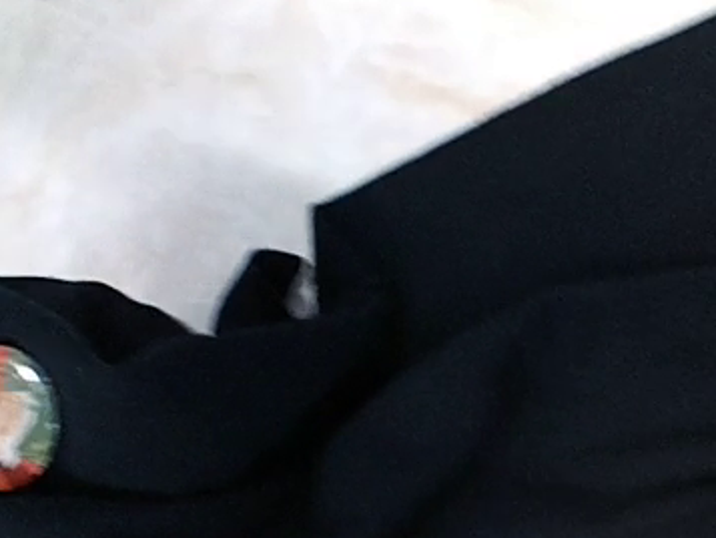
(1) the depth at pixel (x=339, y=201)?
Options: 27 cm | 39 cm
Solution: 27 cm
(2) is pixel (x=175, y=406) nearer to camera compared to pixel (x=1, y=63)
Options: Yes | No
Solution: Yes
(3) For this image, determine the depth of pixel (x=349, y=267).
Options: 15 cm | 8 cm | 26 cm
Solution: 26 cm
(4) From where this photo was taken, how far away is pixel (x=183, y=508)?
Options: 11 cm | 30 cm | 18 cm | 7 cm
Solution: 18 cm
